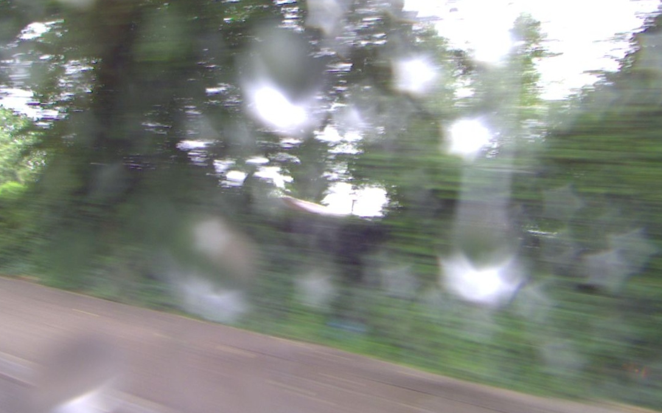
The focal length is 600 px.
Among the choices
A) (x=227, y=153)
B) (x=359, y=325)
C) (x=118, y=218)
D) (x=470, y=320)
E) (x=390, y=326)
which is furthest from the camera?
(x=227, y=153)

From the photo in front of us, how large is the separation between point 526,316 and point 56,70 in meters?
7.05

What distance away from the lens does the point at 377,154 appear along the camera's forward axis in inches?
363

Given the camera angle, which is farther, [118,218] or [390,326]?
[118,218]

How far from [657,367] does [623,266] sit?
1246mm

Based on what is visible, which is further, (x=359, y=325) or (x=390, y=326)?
(x=359, y=325)

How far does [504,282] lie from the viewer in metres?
7.91

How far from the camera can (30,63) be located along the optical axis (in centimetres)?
825

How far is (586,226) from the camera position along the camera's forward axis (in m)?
7.98

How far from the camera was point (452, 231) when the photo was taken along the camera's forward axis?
325 inches

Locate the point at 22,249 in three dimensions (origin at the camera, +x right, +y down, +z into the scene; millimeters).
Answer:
(-6892, 919, 12836)

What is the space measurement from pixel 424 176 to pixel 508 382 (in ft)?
8.91

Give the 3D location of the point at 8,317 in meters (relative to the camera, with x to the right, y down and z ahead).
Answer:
(-4.47, 1.48, 7.89)

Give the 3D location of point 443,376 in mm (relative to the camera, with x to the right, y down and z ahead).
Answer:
(1407, 2082, 7619)

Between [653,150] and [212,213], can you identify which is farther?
[212,213]

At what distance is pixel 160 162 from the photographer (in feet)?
34.5

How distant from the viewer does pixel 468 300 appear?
773cm

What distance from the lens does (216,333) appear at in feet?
28.4

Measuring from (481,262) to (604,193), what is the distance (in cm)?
158

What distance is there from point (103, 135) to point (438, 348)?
7255 mm

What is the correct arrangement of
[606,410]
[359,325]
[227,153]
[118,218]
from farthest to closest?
[227,153]
[118,218]
[359,325]
[606,410]

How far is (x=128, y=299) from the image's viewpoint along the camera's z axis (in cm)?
1073

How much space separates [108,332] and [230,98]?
3.90 meters
